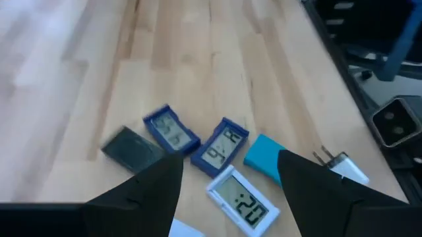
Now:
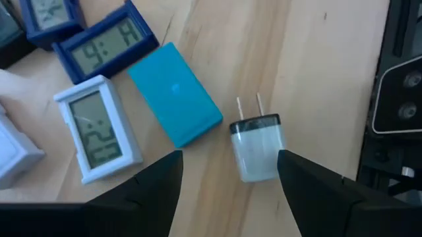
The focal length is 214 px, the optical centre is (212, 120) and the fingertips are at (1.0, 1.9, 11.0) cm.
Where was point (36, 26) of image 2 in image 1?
[172, 148]
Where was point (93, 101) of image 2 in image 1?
[231, 183]
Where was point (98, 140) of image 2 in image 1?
[246, 207]
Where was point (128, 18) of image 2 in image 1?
[227, 127]
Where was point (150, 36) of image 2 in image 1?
[246, 134]
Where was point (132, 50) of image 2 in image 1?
[238, 145]
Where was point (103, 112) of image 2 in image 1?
[241, 188]
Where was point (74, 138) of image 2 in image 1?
[232, 212]
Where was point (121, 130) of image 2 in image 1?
[259, 194]
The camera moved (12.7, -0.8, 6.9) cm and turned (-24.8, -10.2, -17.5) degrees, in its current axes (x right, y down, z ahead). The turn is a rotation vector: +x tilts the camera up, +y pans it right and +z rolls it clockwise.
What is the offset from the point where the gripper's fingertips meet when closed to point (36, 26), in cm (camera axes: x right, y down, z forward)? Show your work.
Same point in image 1: (172, 148)
Lens distortion: small
Without the rotation = (172, 148) rotated by (24.8, 10.2, 17.5) degrees = (217, 47)
Shift in x = 217 − 36 = 181 px
Pixels from centre = 217 − 212 = 5 px
Depth = (focal length × move right − pixels from centre × move ahead) ÷ shift = (214 × 12.7 − 5 × 6.9) ÷ 181 = (2717.8 − 34.5) ÷ 181 = 2683.3 ÷ 181 = 14.8 cm
Right of the camera ≈ -12.3 cm
Down from the camera ≈ -6.7 cm
Offset = (right, down, depth) − fingertips = (-12.3, -6.7, 14.8) − (1.0, 1.9, 11.0) = (-13.3, -8.6, 3.8) cm
If I closed now, would that point be between the fingertips? no
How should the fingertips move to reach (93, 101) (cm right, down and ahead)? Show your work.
Same point in image 1: (231, 183)
Lens distortion: small
Without the rotation = (231, 183) rotated by (24.8, 10.2, 17.5) degrees = (263, 99)
Shift in x = 263 − 93 = 170 px
Pixels from centre = 263 − 212 = 51 px
Depth = (focal length × move right − pixels from centre × move ahead) ÷ shift = (214 × 12.7 − 51 × 6.9) ÷ 170 = (2717.8 − 351.9) ÷ 170 = 2365.9 ÷ 170 = 13.9 cm
Right of the camera = (x − centre x) × depth ÷ focal length = (93 − 212) × 13.9 ÷ 214 = -7.7 cm
Down from the camera = (y − centre y) × depth ÷ focal length = (101 − 120) × 13.9 ÷ 214 = -1.2 cm
Offset = (right, down, depth) − fingertips = (-7.7, -1.2, 13.9) − (1.0, 1.9, 11.0) = (-8.7, -3.1, 2.9) cm
If I closed now, would that point be between the fingertips? no
